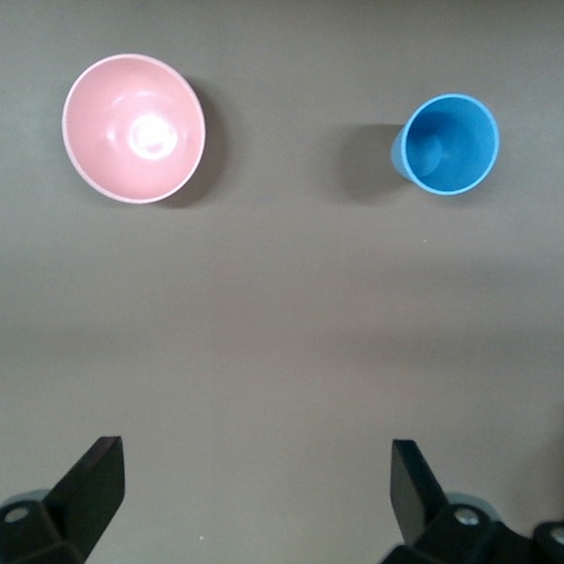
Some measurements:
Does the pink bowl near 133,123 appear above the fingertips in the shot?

yes

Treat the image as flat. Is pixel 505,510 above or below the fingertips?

below

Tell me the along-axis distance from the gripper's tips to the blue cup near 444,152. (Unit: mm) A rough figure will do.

335 millimeters

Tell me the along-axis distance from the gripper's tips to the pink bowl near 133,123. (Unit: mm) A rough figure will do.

335 millimeters

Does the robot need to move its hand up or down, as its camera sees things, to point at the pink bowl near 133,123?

up

